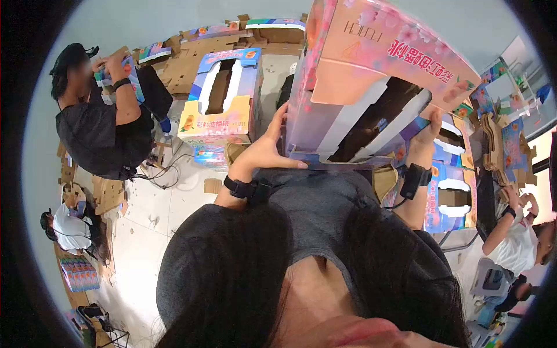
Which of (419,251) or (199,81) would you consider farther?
(199,81)

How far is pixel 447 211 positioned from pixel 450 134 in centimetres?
47.8

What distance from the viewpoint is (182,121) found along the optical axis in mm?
486

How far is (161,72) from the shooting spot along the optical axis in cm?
111.4

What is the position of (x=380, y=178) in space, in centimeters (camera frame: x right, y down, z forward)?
(27.7, 2.1, 51.6)

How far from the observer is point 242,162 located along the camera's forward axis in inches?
13.67

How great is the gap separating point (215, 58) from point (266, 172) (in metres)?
0.53

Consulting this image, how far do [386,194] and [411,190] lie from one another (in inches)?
7.86

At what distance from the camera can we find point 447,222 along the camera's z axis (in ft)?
1.43

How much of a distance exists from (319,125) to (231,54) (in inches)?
22.92

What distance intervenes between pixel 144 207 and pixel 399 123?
1.35m

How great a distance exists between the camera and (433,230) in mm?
429

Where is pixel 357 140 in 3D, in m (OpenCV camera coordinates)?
(0.170, -0.083, 0.446)

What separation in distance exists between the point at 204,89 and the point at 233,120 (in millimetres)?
200

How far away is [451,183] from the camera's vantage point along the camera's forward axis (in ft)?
1.55

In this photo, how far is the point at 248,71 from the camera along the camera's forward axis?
1.809 feet

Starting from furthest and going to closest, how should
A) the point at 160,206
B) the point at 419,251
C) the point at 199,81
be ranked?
the point at 160,206
the point at 199,81
the point at 419,251

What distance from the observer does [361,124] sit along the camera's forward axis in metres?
0.42

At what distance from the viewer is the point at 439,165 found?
0.48 m

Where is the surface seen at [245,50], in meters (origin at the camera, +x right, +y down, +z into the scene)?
(-0.188, -0.484, 0.571)

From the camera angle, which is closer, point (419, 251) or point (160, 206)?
point (419, 251)

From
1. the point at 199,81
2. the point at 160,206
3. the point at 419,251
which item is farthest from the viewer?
the point at 160,206
